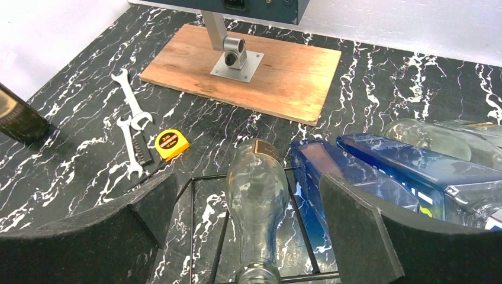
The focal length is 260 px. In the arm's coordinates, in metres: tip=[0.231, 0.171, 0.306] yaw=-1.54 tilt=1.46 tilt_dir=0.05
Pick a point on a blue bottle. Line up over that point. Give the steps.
Blue bottle: at (455, 186)
Spot straight below the gripper: (255, 225)
Gap right in the image ≈ 0.152 m
Gap up in the image ≈ 0.008 m
Image right, in the arm's axes = (cos(yaw), sin(yaw)) = (cos(-1.54), sin(-1.54)) = (0.031, -1.000)
Image up, in the arm's axes = (-sin(yaw), cos(yaw)) = (1.000, 0.031)
Move = gap right × image right + gap up × image up = 0.152 × (0.031, -1.000) + 0.008 × (1.000, 0.031) = (0.013, -0.152) m
Goal = tip + move = (0.231, 0.171) + (0.013, -0.152) = (0.244, 0.019) m
Length of the move = √(0.013² + (-0.152)²) = 0.153 m
Lined up already (within 0.02 m)? 0.153 ≥ 0.02, so no
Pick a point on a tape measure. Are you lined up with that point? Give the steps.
Tape measure: at (171, 143)
Spot straight below the gripper: (255, 225)
Gap right in the image ≈ -0.176 m
Gap up in the image ≈ 0.214 m
Image right, in the arm's axes = (cos(yaw), sin(yaw)) = (cos(-1.54), sin(-1.54)) = (0.031, -1.000)
Image up, in the arm's axes = (-sin(yaw), cos(yaw)) = (1.000, 0.031)
Move = gap right × image right + gap up × image up = -0.176 × (0.031, -1.000) + 0.214 × (1.000, 0.031) = (0.209, 0.183) m
Goal = tip + move = (0.231, 0.171) + (0.209, 0.183) = (0.440, 0.354) m
Length of the move = √(0.209² + 0.183²) = 0.278 m
Lined up (within 0.02 m)? 0.278 ≥ 0.02, so no
